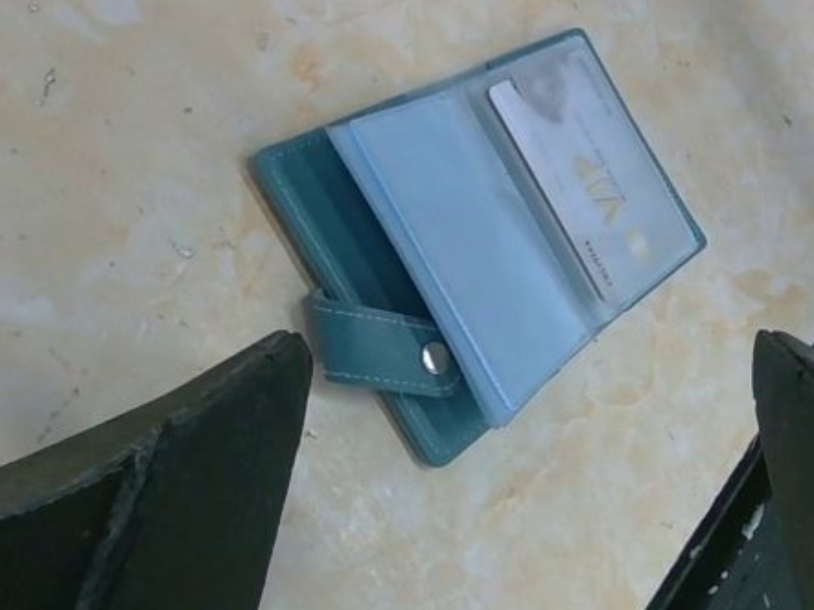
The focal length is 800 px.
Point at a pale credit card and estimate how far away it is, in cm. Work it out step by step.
Pixel: (575, 137)
Endpoints: (540, 72), (656, 281)
Size in the image = √((656 - 540)² + (281 - 72)²) = 239 px
True size ≈ 8.8 cm
Depth = focal length × true size / size in the image = 800 × 8.8 / 239 = 29.5 cm
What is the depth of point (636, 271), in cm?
29.1
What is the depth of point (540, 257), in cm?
26.5
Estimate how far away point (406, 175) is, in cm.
23.1
